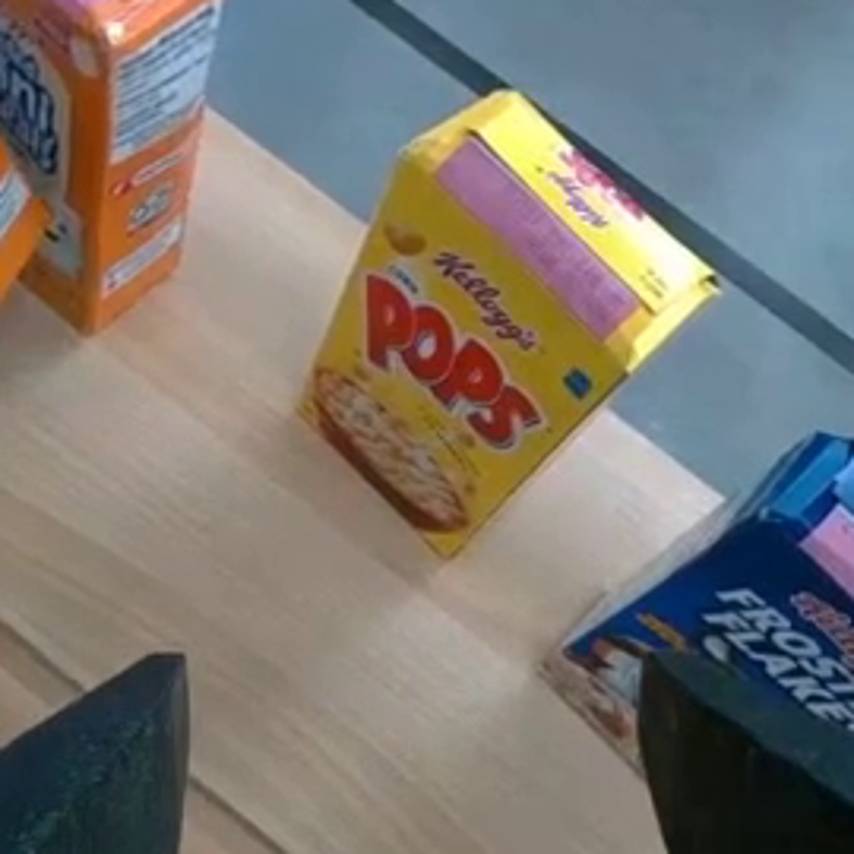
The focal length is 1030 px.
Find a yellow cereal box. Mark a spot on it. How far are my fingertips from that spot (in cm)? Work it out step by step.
Where the fingertips would meet: pixel (428, 691), depth ≈ 10.9 cm
Yellow cereal box: pixel (523, 283), depth ≈ 23.5 cm
Forward = object depth − fingertip depth = 23.5 − 10.9 = 12.6 cm
Right of the fingertips ≈ 3.4 cm
Down from the fingertips ≈ -7.2 cm
Distance = √(forward² + right² + down²) = √(12.6² + 3.4² + (-7.2)²) = 14.9 cm
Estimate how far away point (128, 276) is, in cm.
32.0
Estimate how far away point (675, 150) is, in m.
1.973
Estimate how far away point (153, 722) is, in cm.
8.9
